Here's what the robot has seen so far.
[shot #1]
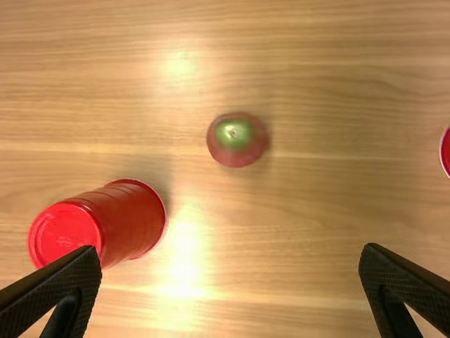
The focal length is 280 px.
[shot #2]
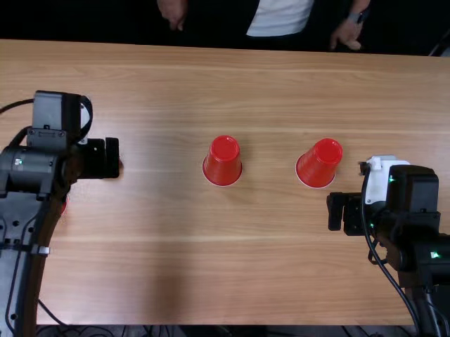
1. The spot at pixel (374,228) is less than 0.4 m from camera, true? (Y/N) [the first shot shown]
Y.
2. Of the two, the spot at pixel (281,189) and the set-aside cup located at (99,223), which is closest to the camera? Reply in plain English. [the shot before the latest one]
The set-aside cup located at (99,223), by the look of it.
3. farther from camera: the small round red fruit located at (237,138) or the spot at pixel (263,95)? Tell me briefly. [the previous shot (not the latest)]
Farther: the spot at pixel (263,95)
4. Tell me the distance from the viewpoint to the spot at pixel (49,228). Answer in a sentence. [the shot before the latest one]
Its depth is about 0.213 m.
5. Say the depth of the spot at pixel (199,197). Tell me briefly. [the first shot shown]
About 0.319 m from the camera.
